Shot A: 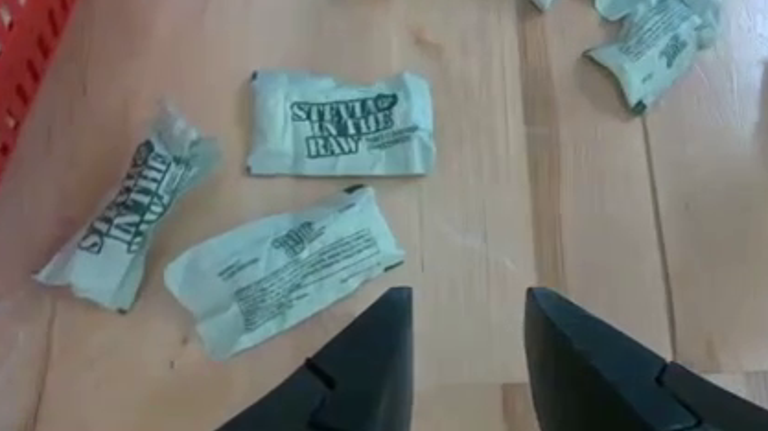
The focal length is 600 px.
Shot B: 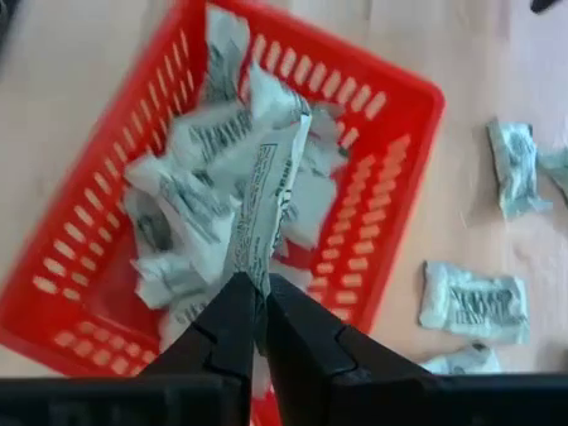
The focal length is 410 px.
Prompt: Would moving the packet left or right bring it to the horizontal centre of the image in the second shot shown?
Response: Left.

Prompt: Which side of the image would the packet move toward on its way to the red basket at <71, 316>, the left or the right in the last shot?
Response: Left.

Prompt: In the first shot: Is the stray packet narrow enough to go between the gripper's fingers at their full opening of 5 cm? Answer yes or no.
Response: Yes.

